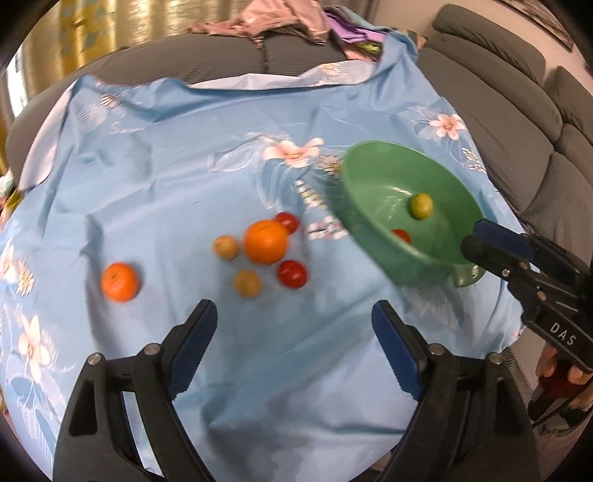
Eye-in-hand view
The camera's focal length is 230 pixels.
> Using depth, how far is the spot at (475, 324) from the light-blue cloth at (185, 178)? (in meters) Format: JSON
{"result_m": 0.437}
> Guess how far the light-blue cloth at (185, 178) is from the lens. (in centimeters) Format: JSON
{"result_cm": 26.9}
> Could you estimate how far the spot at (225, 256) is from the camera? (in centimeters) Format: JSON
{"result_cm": 22.3}
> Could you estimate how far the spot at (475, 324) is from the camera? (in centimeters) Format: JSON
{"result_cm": 21.8}
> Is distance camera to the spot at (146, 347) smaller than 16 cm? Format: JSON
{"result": true}
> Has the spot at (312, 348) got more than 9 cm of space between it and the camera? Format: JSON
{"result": true}
